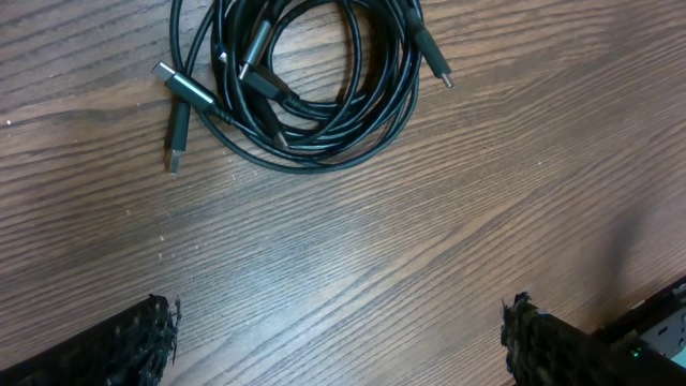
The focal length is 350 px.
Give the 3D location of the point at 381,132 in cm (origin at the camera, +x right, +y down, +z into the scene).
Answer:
(2.4, -4.0, 23.1)

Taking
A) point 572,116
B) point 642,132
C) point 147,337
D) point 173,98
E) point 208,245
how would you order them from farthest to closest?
point 642,132
point 572,116
point 208,245
point 173,98
point 147,337

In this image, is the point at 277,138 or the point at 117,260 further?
the point at 117,260

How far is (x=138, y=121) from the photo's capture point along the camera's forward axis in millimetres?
181

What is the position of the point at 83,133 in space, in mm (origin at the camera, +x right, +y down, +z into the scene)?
(-131, -30, 174)

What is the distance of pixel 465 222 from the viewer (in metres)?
0.28

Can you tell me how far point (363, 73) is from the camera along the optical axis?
21.5cm

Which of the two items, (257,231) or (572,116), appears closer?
(257,231)

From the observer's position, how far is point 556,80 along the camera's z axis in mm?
272

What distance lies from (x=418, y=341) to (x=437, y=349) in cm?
2.4

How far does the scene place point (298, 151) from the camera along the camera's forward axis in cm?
20.9

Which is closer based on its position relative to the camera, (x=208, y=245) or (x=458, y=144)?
(x=208, y=245)

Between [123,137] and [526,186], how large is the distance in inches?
11.40

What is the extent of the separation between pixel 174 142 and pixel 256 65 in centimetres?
5.7

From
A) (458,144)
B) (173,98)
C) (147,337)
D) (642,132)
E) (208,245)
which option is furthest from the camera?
(642,132)

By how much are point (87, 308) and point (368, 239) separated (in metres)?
0.17

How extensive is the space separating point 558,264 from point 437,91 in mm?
218

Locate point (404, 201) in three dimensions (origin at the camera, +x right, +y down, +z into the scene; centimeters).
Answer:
(4.4, 0.5, 25.1)

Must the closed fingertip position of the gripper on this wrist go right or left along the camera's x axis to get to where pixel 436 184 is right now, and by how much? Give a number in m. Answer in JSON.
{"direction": "right", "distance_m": 0.069}

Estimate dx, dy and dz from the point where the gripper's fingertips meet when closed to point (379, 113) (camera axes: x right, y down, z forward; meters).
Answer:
(0.021, -0.079, 0.101)

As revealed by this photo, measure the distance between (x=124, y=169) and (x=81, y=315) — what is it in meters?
0.09

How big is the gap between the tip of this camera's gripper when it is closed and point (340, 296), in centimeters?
16.3

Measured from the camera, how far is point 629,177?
13.17 inches

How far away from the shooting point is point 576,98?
0.931 ft

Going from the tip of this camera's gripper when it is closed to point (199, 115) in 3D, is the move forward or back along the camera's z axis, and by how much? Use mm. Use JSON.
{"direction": "forward", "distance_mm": 84}

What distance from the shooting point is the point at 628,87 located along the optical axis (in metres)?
0.30

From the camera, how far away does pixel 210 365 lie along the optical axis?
0.23m
